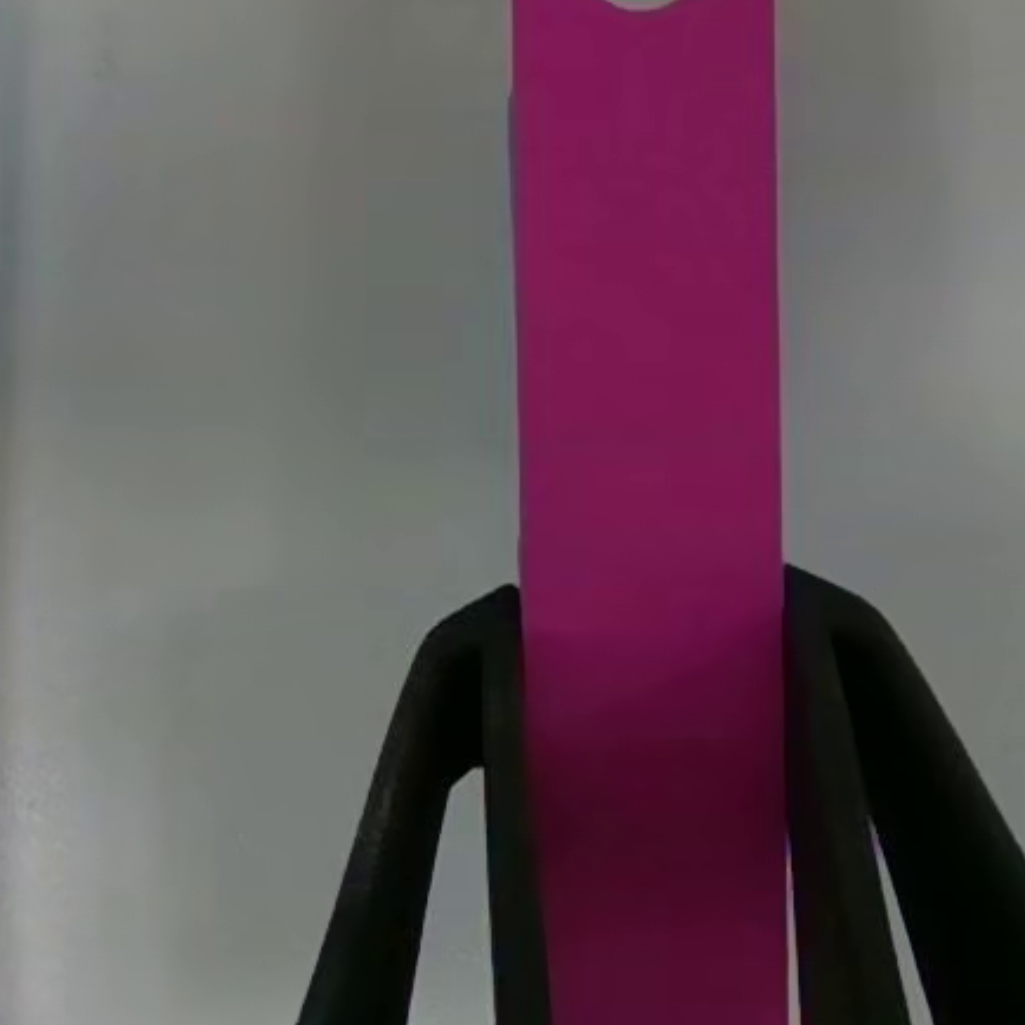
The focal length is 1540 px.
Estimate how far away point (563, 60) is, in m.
0.12
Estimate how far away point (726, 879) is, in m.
0.13
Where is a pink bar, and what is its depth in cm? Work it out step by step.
Pixel: (643, 305)
Edges: (519, 609), (784, 603)
Apparent size = √((784 − 519)² + (609 − 603)²) = 265 px
Real size ≈ 2.1 cm
Depth = focal length × real size / apparent size = 1540 × 2.1 / 265 = 12.2 cm
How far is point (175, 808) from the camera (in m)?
0.15
